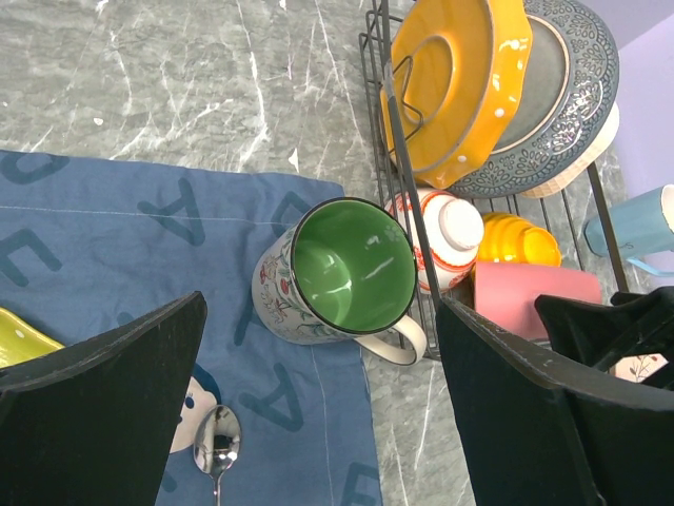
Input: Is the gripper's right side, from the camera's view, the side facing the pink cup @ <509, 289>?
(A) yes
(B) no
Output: A
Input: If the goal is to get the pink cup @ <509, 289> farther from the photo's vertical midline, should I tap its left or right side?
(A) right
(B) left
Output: B
